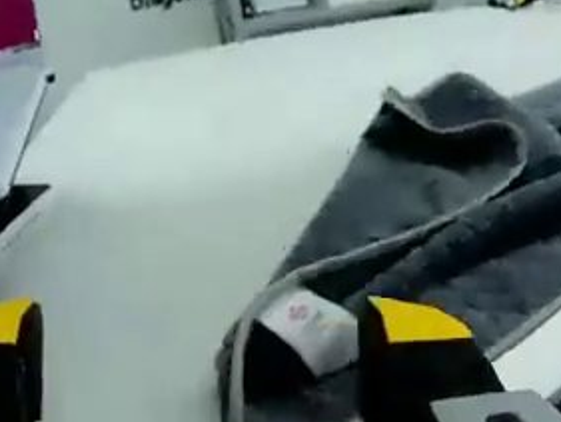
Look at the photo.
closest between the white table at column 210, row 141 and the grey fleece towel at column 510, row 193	the grey fleece towel
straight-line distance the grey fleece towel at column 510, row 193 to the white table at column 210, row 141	343 millimetres
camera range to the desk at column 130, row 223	339 millimetres
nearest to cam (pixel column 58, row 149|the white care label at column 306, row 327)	the white care label at column 306, row 327
